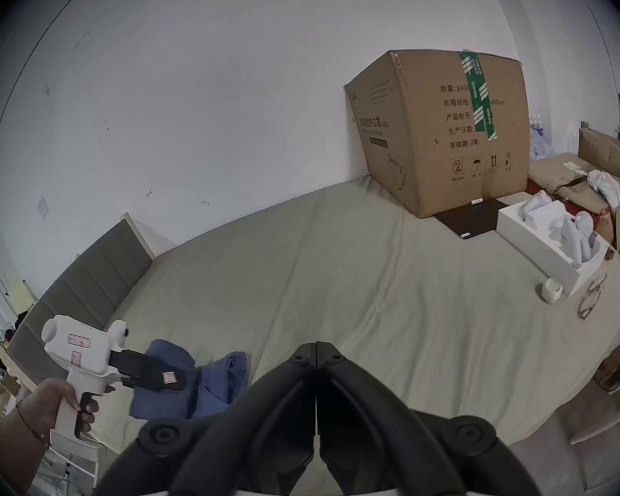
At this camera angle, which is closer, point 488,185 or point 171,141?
point 488,185

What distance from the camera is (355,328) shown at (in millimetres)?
384

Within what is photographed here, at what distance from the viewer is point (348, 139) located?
1.040m

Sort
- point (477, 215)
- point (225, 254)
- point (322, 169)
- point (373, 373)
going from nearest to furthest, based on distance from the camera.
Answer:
point (373, 373), point (477, 215), point (225, 254), point (322, 169)

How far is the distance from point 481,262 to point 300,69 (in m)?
1.104

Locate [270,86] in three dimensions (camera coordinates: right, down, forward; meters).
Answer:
(-0.196, -0.801, 0.880)

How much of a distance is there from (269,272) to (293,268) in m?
0.075

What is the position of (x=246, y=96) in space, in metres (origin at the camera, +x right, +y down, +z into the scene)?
(-0.319, -0.762, 0.897)

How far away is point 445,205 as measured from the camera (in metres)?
0.594

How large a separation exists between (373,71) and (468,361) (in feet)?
2.542

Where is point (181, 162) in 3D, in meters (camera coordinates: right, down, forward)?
(-0.717, -0.482, 1.033)

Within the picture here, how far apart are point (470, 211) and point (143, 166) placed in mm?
1611

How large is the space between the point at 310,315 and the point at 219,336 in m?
0.234

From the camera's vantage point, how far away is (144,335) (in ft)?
1.874

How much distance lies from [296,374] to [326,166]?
1.141m

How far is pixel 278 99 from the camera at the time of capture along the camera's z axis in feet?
3.021

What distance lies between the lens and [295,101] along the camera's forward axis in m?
0.931

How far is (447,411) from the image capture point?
20.3 cm

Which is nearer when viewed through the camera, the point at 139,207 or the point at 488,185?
the point at 488,185

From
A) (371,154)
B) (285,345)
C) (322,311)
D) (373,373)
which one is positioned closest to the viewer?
(373,373)

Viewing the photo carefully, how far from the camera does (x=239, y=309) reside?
53.7cm

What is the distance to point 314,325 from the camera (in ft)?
1.377

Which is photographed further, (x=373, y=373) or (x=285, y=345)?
(x=285, y=345)
